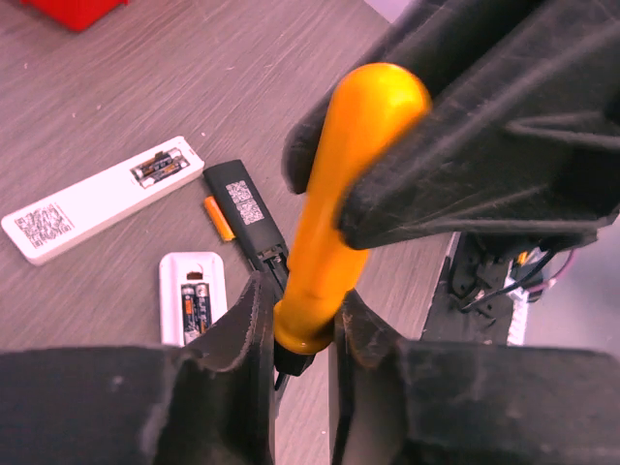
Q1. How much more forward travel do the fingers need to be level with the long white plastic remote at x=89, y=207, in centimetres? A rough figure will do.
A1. Around 11 cm

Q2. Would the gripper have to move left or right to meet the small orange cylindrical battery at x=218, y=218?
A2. Left

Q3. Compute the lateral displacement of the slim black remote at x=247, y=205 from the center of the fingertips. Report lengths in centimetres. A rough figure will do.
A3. 5 cm to the left

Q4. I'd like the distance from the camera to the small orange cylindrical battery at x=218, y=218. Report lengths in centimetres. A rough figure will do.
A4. Around 33 cm

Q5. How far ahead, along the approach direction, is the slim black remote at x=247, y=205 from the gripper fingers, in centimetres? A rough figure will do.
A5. Around 16 cm

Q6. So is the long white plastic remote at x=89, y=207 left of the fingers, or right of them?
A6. Left

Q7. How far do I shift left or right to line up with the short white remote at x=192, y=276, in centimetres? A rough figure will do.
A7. 9 cm to the left

